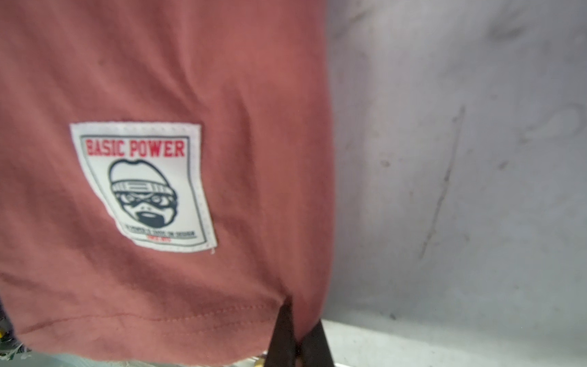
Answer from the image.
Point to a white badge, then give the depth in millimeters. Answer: <142, 187>, 70 mm
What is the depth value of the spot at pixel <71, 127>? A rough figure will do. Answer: The camera is separated from the spot at pixel <71, 127> by 64 mm.
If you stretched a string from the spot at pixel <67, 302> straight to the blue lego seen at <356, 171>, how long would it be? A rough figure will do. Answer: I'd need a view that shows the blue lego, and this one doesn't.
